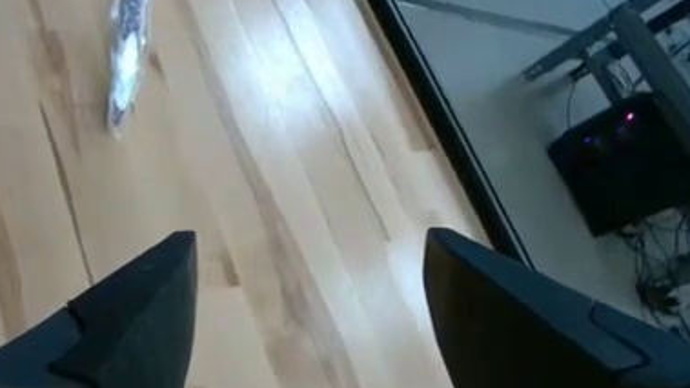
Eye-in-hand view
The actual distance between the spot at pixel (82, 146) and the spot at pixel (592, 312) is close to 29.1cm.
In this image, the depth of the spot at pixel (425, 235) is roughly 48.0cm.
From the lens, the spot at pixel (629, 155) is about 265.0cm away.
Of the spot at pixel (357, 203) and the spot at pixel (508, 57), nearest the camera position is the spot at pixel (357, 203).
In the real scene, the spot at pixel (425, 235) and the spot at pixel (357, 203) are separated by 6.8cm, point to point.
Out of the spot at pixel (82, 146) and the spot at pixel (663, 119), closest to the camera is the spot at pixel (82, 146).
The segment joining the spot at pixel (508, 57) and the spot at pixel (663, 119) has a length of 77.9cm.
